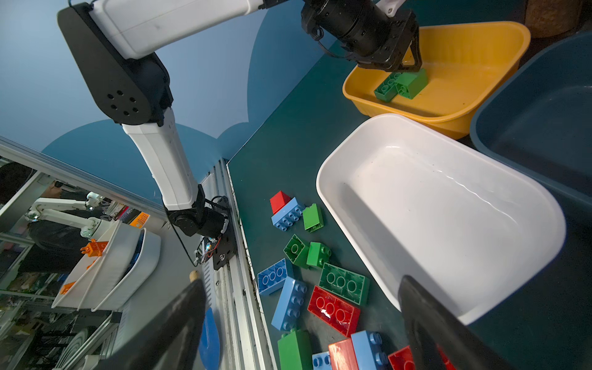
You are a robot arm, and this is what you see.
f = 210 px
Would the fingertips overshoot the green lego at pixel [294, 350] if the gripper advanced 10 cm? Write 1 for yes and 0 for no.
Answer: 1
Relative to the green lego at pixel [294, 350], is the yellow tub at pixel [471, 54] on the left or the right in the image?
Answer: Right
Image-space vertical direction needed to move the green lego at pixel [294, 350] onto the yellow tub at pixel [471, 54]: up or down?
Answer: Up
